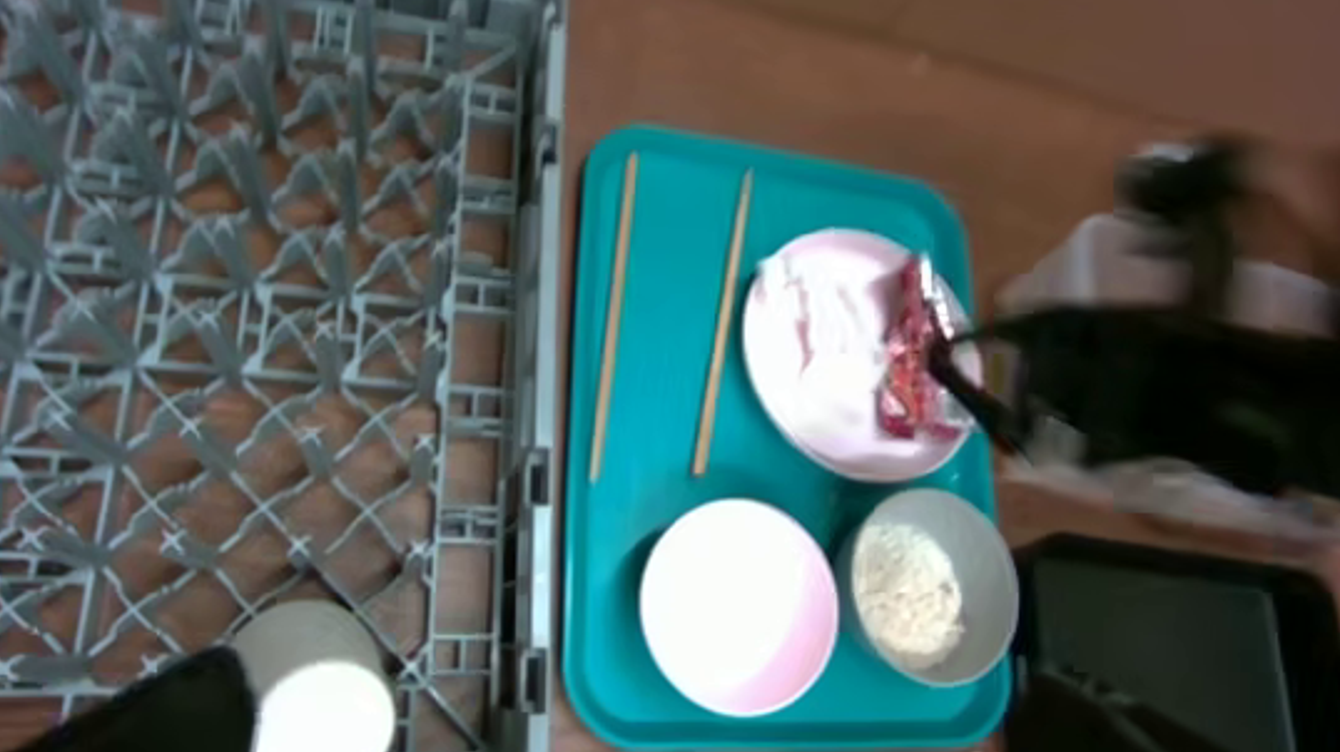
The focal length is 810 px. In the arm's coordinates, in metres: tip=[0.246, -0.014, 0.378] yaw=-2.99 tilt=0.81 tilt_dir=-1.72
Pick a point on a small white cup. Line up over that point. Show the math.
Small white cup: at (305, 648)
Where the gripper would land: (428, 664)
Error right in the picture ≈ -0.057 m
Error up in the picture ≈ 0.007 m
Picture right, in the arm's axes = (cos(yaw), sin(yaw)) = (cos(-2.99), sin(-2.99)) = (-0.989, -0.151)
Picture up, in the arm's axes = (-sin(yaw), cos(yaw)) = (0.151, -0.989)
Move = error right × picture right + error up × picture up = -0.057 × (-0.989, -0.151) + 0.007 × (0.151, -0.989) = (0.057, 0.002) m
Target = tip + move = (0.246, -0.014) + (0.057, 0.002) = (0.303, -0.012) m
Length of the move = √(0.057² + 0.002²) = 0.057 m
Lined up before moving (within 0.02 m)? 0.057 ≥ 0.02, so no
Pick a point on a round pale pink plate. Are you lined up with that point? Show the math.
Round pale pink plate: at (738, 581)
Where the gripper would land: (428, 664)
Error right in the picture ≈ 0.179 m
Error up in the picture ≈ 0.050 m
Picture right, in the arm's axes = (cos(yaw), sin(yaw)) = (cos(-2.99), sin(-2.99)) = (-0.989, -0.151)
Picture up, in the arm's axes = (-sin(yaw), cos(yaw)) = (0.151, -0.989)
Move = error right × picture right + error up × picture up = 0.179 × (-0.989, -0.151) + 0.050 × (0.151, -0.989) = (-0.169, -0.076) m
Target = tip + move = (0.246, -0.014) + (-0.169, -0.076) = (0.077, -0.090) m
Length of the move = √((-0.169)² + (-0.076)²) = 0.185 m
Lined up (within 0.02 m)? 0.185 ≥ 0.02, so no
